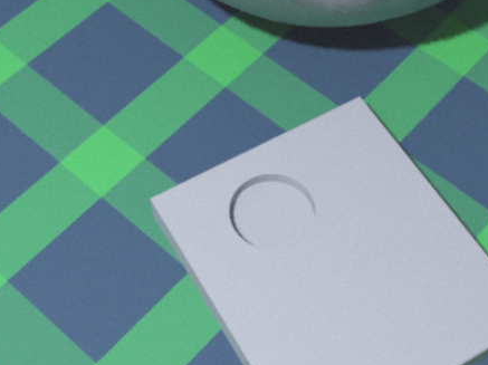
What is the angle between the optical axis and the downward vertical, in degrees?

31

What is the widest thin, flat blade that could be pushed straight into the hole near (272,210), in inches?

1

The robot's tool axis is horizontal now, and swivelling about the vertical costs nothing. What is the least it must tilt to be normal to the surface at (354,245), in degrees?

90

